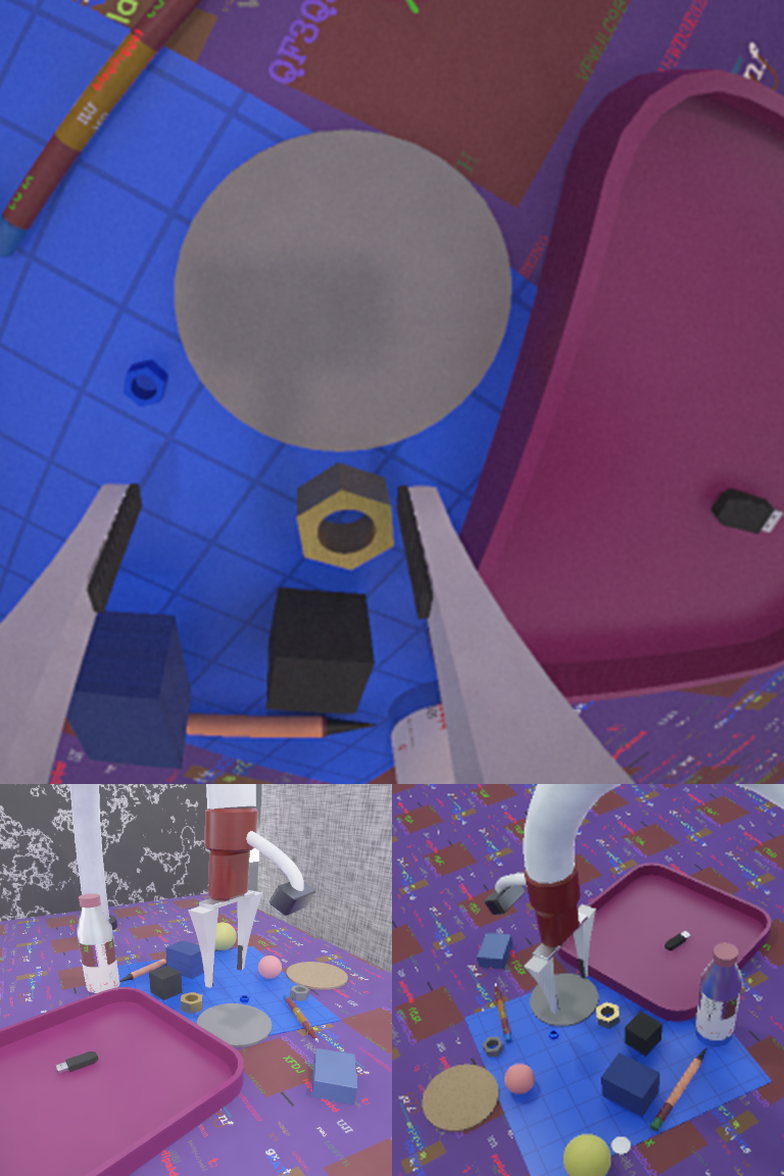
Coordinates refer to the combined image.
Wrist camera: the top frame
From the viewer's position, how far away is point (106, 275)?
6.56 inches

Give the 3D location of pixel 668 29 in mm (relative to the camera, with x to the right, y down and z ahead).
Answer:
(94, -116, 157)

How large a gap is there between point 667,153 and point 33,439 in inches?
9.45

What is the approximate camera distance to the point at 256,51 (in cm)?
14.6

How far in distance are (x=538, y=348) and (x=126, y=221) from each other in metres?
0.133

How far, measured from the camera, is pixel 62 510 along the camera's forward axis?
203 millimetres

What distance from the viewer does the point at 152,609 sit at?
0.232m

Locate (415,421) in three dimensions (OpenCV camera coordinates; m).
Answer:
(0.008, 0.010, 0.201)

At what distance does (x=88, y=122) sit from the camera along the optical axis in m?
0.137

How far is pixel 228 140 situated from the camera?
0.509 feet

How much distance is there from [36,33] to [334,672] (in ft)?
0.788

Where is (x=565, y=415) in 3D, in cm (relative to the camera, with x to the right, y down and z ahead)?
(6.3, 0.8, 21.1)

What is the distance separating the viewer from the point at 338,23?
5.75 inches

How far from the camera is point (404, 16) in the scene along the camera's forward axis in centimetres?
14.8

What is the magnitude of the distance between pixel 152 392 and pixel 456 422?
4.10 inches

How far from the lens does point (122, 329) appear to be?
17.5 cm
